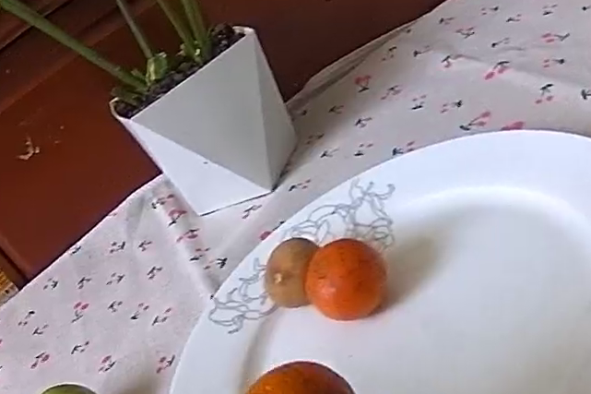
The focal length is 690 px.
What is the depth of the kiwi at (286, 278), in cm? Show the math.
Physical size ≈ 2.9 cm
Endpoints: (281, 306), (295, 238)
Size in pixels = √((295 − 281)² + (306 − 238)²) = 69 px
Distance from the camera = focal length × physical size ÷ size in pixels = 690 × 2.9 ÷ 69 = 29.0 cm
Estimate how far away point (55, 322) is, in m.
0.415
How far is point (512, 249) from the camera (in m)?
0.252
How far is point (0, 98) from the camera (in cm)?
41.5
